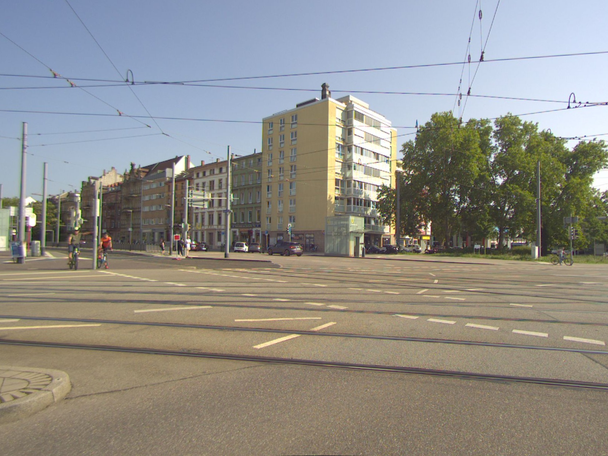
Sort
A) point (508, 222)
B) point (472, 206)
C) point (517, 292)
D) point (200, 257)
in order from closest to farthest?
point (517, 292) < point (200, 257) < point (508, 222) < point (472, 206)

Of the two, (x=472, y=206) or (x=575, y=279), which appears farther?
(x=472, y=206)

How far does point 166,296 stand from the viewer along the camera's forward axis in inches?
361

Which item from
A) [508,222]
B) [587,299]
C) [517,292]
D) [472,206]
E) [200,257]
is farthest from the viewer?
[472,206]

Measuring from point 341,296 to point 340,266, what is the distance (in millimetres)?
11844

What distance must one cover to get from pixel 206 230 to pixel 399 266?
6328 cm

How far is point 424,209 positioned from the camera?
5645cm

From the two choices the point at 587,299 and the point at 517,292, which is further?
the point at 517,292

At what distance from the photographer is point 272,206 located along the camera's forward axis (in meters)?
65.0

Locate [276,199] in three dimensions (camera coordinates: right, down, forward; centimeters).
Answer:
(-462, -467, 6472)

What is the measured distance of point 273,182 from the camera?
65087 millimetres

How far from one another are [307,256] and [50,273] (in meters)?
19.2

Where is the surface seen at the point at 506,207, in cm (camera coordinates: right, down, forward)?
(3300, -319, 5943)

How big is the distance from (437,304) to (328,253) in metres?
32.1

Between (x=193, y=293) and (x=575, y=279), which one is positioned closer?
(x=193, y=293)

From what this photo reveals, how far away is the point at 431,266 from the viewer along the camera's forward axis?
22152mm

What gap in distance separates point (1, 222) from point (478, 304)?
47.5m

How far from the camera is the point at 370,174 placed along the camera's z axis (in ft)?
208

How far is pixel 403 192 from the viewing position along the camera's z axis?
53.7 metres

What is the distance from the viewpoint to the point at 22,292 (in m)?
9.72

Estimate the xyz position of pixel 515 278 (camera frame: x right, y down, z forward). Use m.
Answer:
(8.81, 2.01, 15.11)

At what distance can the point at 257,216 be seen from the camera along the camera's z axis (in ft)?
222

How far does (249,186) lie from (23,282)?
2307 inches
